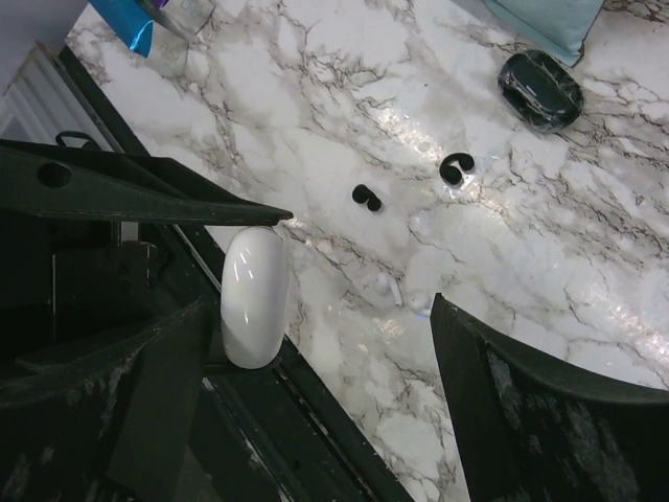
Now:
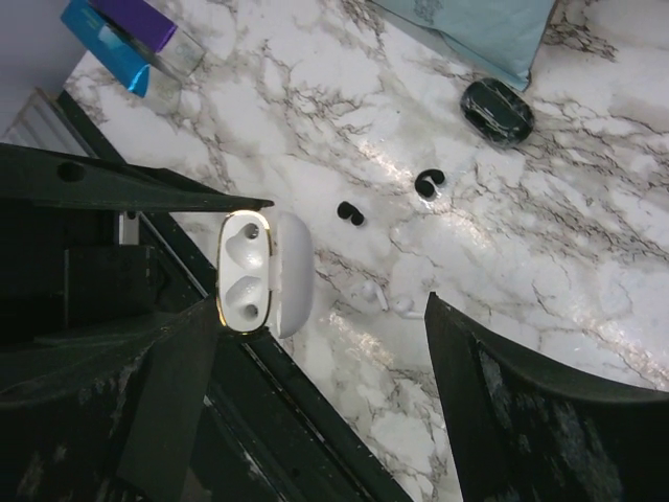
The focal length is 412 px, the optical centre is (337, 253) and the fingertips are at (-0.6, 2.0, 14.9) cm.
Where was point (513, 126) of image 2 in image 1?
[558, 108]
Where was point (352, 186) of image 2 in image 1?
[370, 167]
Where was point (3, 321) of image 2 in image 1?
out of view
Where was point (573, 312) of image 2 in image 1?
[608, 323]
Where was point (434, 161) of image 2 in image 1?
[463, 144]
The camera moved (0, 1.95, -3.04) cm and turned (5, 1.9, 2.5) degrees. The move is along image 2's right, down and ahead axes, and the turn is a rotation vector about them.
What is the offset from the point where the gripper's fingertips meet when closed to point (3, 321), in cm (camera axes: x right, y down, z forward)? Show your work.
Same point in image 1: out of view, so can't triangulate
Depth by eye ≈ 17.4 cm
Right of the camera ≈ -14.3 cm
Down from the camera ≈ 2.9 cm
Offset = (right, down, depth) - fingertips = (-14.3, 2.9, 17.4) - (-0.6, 2.0, 14.9) = (-13.7, 0.9, 2.5) cm
Between the fingers? no
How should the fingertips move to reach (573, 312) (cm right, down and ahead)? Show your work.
Same point in image 1: (608, 323)
Lens distortion: small
Without the rotation = (608, 323) rotated by (-5, -1.9, -2.5) degrees = (597, 347)
Shift in y = 347 - 312 = 35 px
Pixels from centre = 347 - 253 = 94 px
Depth = (focal length * move down - pixels from centre * move ahead) / shift = (412 * 1.95 - 94 * (-3.04)) / 35 = (803.4 - (-285.76)) / 35 = 1089.16 / 35 = 31.1 cm
Right of the camera ≈ 18.0 cm
Down from the camera ≈ 4.5 cm
Offset = (right, down, depth) - fingertips = (18.0, 4.5, 31.1) - (-0.6, 2.0, 14.9) = (18.6, 2.5, 16.2) cm
Between the fingers? no
